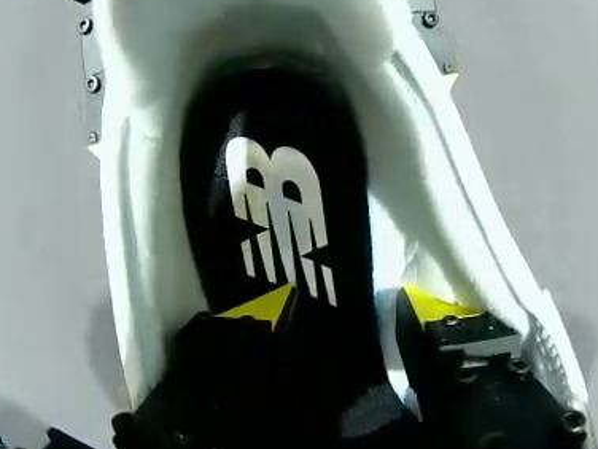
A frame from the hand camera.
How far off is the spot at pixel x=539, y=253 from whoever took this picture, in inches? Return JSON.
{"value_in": 5.7}
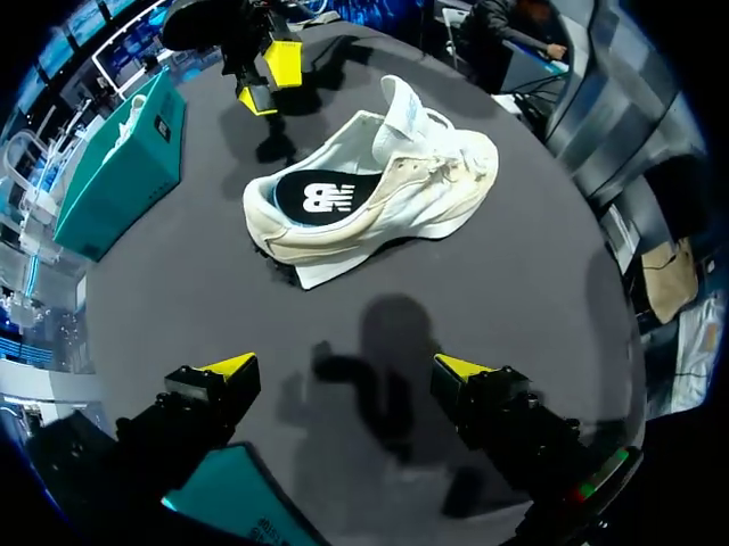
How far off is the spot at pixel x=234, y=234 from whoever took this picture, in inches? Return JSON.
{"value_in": 10.7}
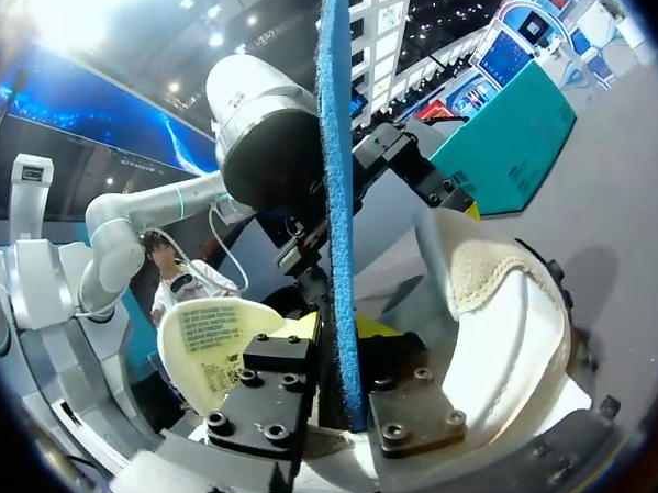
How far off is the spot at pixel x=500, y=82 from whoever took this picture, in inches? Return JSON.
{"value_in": 156.7}
